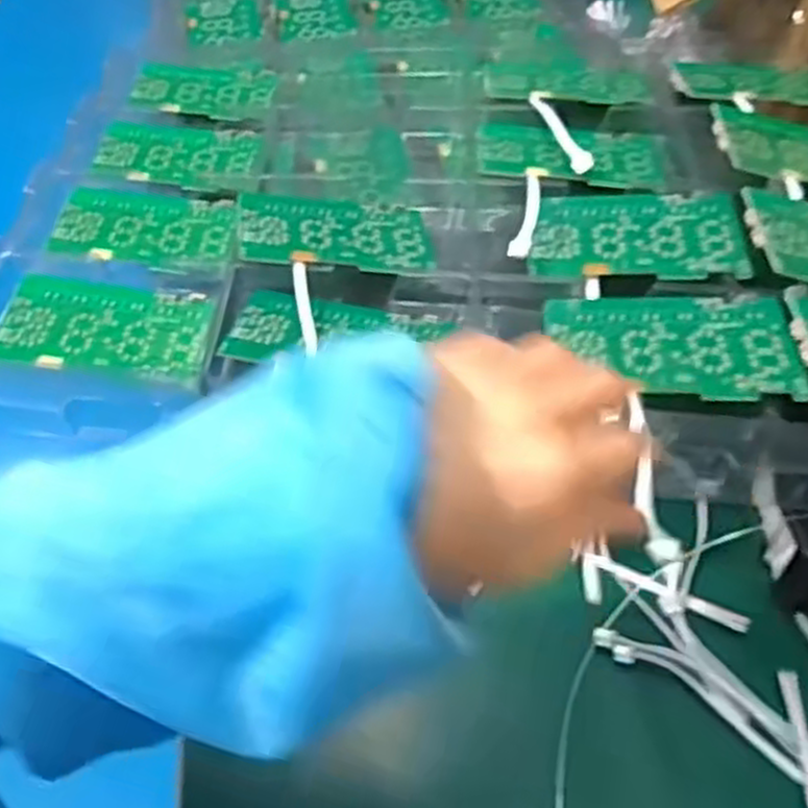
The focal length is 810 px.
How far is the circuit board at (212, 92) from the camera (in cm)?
73.4
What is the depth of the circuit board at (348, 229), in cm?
55.7
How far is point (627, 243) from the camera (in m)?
0.534
